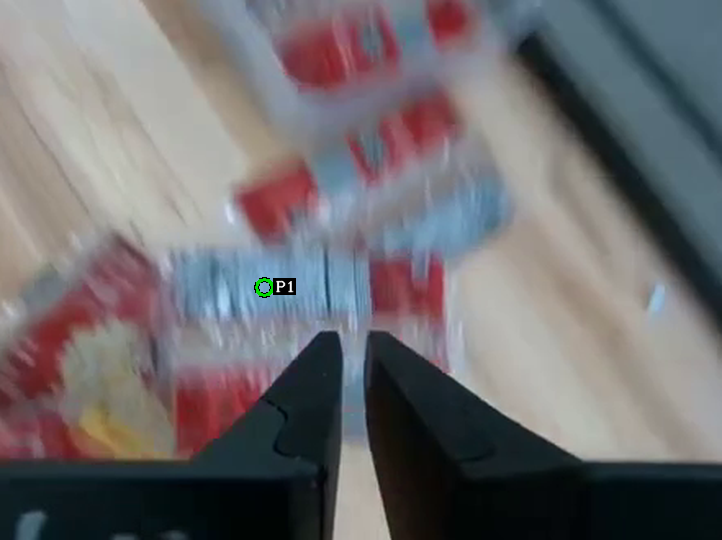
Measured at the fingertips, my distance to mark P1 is 19.5 cm.
